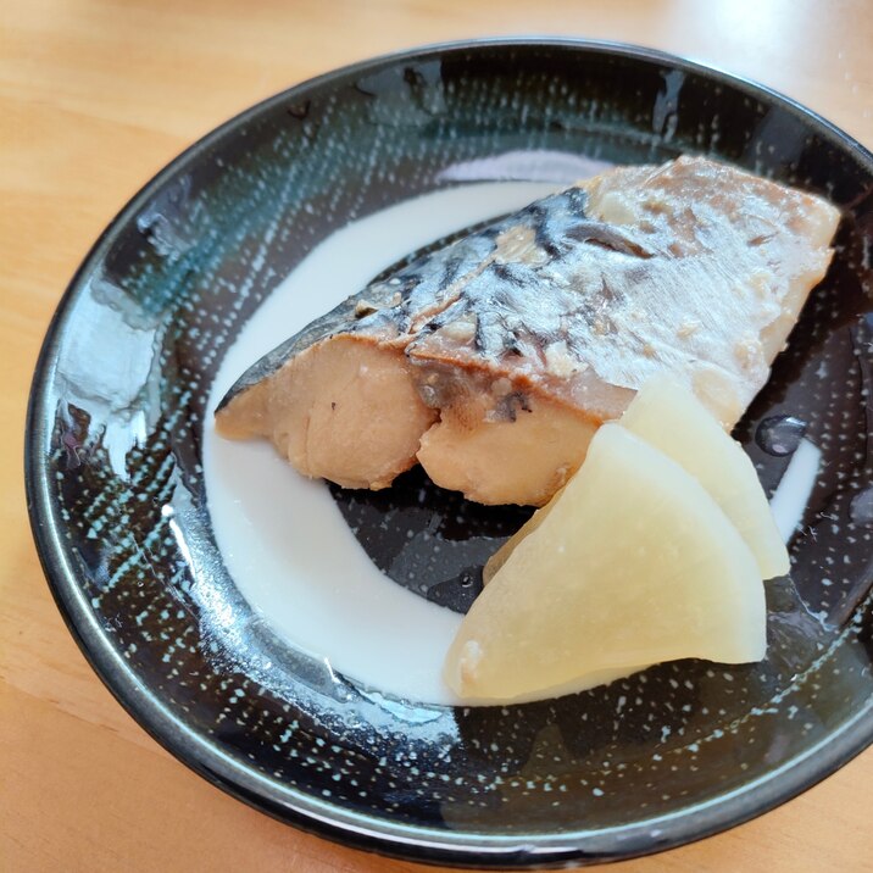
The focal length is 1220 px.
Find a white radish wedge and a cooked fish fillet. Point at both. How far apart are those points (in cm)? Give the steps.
White radish wedge: at (613, 583), depth ≈ 18.3 cm
Cooked fish fillet: at (543, 333), depth ≈ 20.2 cm
Offset across the image ≈ 4.0 cm
Depth offset = 20.2 - 18.3 = 1.9 cm
Total distance = √(offset across the image² + depth offset²) = √(4.0² + 1.9²) = 4.4 cm
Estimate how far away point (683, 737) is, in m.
0.187
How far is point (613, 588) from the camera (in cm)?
18.3
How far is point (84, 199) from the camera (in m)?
0.281
